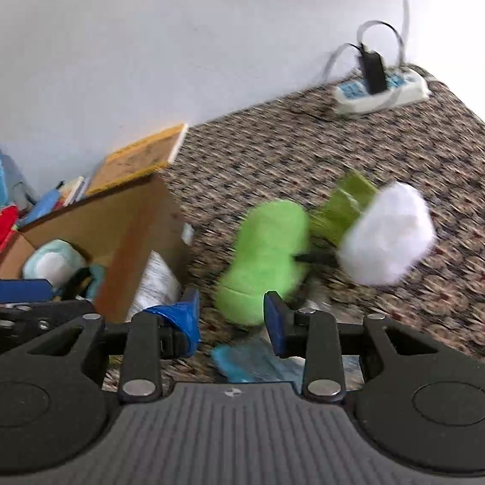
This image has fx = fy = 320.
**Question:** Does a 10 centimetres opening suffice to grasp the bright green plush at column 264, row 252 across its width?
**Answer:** yes

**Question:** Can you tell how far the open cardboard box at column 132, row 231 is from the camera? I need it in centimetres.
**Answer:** 30.5 centimetres

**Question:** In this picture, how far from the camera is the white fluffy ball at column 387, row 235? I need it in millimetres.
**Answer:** 234 millimetres

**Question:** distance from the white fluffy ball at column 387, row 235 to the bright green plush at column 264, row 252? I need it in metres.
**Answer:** 0.107 metres

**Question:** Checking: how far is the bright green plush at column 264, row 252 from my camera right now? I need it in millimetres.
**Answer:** 273 millimetres

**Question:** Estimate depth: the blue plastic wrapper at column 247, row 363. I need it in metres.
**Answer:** 0.253 metres

